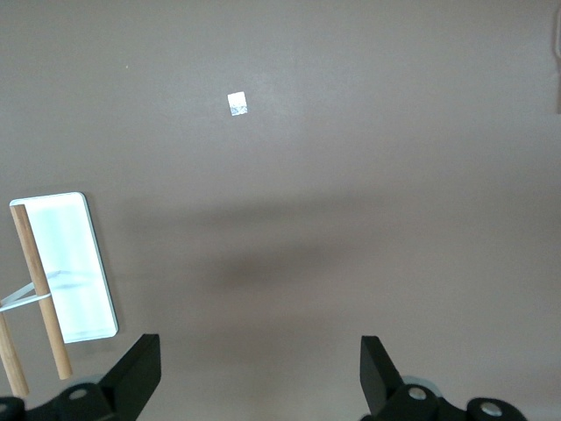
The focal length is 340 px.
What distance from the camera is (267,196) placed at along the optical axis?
52.9 cm

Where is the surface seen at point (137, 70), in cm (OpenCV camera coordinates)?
(-20.8, -20.5, 48.1)

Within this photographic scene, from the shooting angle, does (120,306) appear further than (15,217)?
Yes

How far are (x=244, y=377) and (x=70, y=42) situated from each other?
585 millimetres

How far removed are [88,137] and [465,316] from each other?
0.68m

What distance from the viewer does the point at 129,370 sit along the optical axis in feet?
0.39

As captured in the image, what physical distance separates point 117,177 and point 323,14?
38.3 cm

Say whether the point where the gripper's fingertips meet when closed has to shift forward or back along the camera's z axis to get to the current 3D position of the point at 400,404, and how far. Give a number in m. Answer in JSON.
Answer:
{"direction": "back", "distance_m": 0.065}

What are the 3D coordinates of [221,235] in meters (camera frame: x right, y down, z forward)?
(-0.098, 0.034, 0.537)

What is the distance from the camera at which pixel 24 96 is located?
18.87 inches

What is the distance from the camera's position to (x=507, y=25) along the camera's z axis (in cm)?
49.8

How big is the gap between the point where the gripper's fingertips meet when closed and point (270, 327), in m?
0.43

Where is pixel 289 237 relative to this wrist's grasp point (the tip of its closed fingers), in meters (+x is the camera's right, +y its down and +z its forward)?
(0.021, -0.026, 0.380)

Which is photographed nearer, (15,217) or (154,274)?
(15,217)

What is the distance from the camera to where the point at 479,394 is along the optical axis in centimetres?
62.6

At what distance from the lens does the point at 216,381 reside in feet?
1.93

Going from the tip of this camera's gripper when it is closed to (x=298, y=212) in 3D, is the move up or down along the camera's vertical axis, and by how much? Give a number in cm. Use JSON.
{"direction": "up", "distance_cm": 6.5}

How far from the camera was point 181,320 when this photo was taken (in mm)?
562

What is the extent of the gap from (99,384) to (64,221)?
0.48m

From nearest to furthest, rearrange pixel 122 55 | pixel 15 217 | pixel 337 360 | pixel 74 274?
pixel 15 217 → pixel 122 55 → pixel 74 274 → pixel 337 360

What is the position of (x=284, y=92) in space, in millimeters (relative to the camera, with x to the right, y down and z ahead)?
(2, -179, 499)

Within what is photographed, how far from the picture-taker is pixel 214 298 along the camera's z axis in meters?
0.56

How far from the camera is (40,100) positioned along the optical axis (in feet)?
1.58

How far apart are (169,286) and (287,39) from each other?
0.42m

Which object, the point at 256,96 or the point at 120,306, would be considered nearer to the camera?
the point at 256,96

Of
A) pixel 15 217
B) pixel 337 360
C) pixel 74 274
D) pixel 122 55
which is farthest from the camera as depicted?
pixel 337 360

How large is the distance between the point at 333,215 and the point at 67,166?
41.0cm
